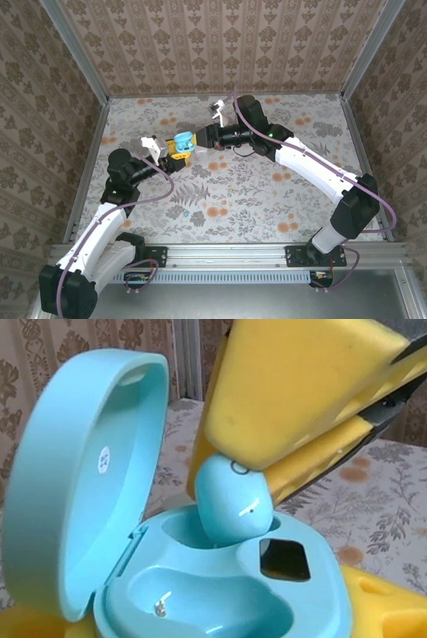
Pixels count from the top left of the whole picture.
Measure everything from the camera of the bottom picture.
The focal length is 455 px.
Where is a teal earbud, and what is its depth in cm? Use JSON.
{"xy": [231, 502], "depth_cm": 8.9}
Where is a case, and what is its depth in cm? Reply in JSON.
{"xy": [221, 614], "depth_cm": 7.1}
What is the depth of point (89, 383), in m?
0.056
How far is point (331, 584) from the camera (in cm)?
7.1
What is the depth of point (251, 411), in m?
0.092
